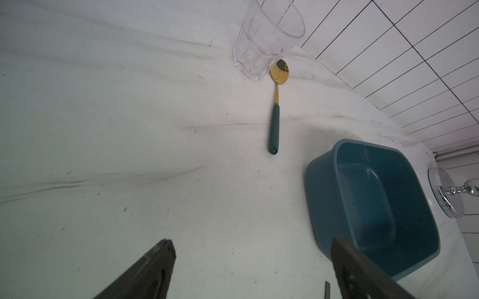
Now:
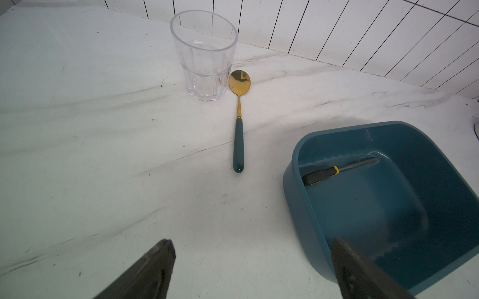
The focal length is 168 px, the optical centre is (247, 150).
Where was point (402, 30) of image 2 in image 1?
[407, 77]
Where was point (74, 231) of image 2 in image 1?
[120, 166]
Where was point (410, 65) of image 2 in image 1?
[401, 107]
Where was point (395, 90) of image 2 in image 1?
[385, 124]
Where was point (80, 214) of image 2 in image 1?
[127, 150]
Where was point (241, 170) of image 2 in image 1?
[275, 153]
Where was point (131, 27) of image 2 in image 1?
out of view
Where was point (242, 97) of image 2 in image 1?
[279, 86]
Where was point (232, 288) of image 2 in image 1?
[259, 252]
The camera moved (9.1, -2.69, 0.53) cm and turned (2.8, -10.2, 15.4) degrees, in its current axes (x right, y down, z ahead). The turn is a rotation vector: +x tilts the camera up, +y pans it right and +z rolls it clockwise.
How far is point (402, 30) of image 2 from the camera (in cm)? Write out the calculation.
In image 1: (407, 77)
Lens distortion: small, but non-square pixels can throw off triangulation
Depth by eye ≈ 37.0 cm
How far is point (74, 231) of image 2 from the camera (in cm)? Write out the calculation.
In image 1: (120, 166)
Lens distortion: small
Corrected for the turn = (120, 166) rotated by (-2.8, 10.2, -15.4) degrees = (169, 199)
Shift in x = 169 − 74 = 95 px
Pixels from centre = 169 − 247 = -78 px
Depth = (focal length × move right − pixels from centre × move ahead) ÷ shift = (168 × 9.1 − (-78) × 0.53) ÷ 95 = (1528.8 − (-41.34)) ÷ 95 = 1570.14 ÷ 95 = 16.5 cm
